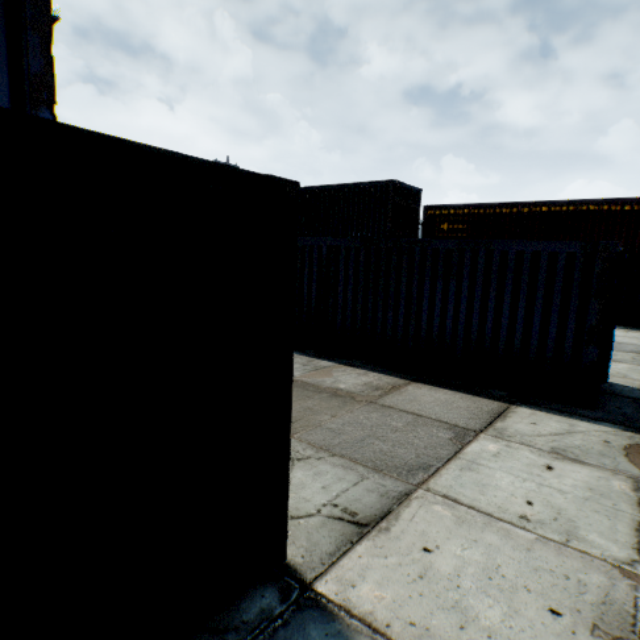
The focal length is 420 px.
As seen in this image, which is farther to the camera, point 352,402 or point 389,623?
point 352,402

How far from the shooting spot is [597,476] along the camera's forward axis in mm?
4997

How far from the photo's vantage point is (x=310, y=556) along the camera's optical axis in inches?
139

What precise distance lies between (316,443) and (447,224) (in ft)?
71.9

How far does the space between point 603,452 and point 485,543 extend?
3.13 metres

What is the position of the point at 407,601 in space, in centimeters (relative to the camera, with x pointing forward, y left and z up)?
(307, -66, -208)

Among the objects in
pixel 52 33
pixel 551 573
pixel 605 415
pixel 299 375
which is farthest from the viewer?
pixel 299 375

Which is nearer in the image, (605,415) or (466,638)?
(466,638)

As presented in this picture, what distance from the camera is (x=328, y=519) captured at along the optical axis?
4.03 m

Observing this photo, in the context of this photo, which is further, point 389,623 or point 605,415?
point 605,415

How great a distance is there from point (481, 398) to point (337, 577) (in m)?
5.43

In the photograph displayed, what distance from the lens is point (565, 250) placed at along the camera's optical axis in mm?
7519

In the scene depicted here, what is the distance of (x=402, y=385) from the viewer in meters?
8.51

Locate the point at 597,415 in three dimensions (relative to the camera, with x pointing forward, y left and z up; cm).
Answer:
(712, -487, -167)

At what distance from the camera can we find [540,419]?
22.5 feet

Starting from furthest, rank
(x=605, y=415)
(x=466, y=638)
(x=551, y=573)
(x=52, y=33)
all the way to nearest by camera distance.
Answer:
1. (x=605, y=415)
2. (x=52, y=33)
3. (x=551, y=573)
4. (x=466, y=638)

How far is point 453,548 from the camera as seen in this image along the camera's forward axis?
3654 mm

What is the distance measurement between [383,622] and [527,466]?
10.4 ft

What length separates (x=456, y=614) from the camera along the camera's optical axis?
296 centimetres

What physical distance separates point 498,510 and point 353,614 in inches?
81.1

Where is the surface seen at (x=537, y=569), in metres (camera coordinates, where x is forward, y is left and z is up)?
(3.41, -1.83, -2.08)

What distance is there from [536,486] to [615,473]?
126cm

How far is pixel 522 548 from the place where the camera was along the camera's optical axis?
12.0ft
